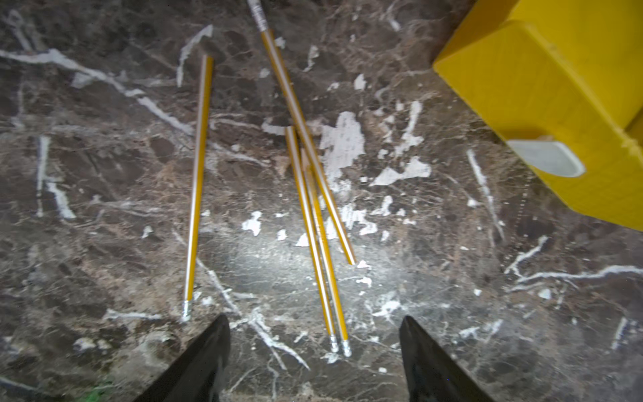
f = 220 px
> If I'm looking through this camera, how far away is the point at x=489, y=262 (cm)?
20.5 centimeters or so.
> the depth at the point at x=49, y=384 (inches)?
Looks like 7.7 inches.
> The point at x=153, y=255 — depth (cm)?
About 17.7 centimeters from the camera.
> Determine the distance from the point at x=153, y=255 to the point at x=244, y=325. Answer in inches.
I'd say 3.7 inches.
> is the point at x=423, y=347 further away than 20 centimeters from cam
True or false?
false
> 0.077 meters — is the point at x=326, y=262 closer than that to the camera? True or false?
false
